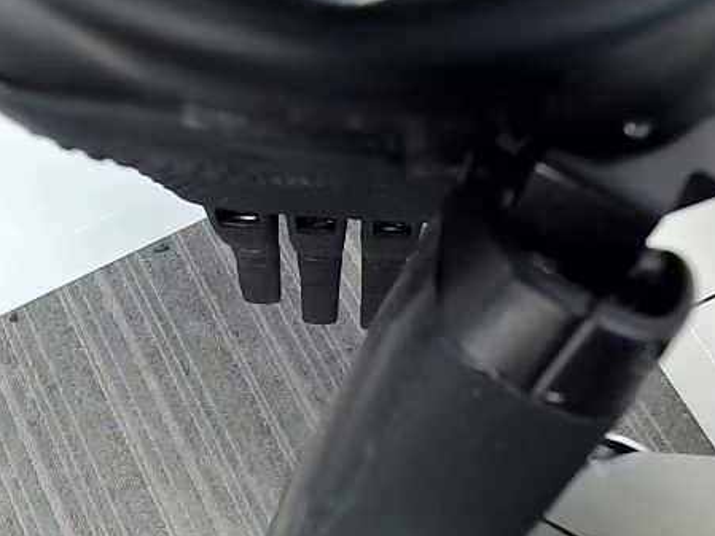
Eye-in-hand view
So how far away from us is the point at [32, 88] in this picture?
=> 2.3 inches
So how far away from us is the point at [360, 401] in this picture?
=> 2.4 inches
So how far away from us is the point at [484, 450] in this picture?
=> 2.2 inches
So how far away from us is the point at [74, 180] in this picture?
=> 22.0 inches
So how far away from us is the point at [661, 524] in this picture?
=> 3.1 inches
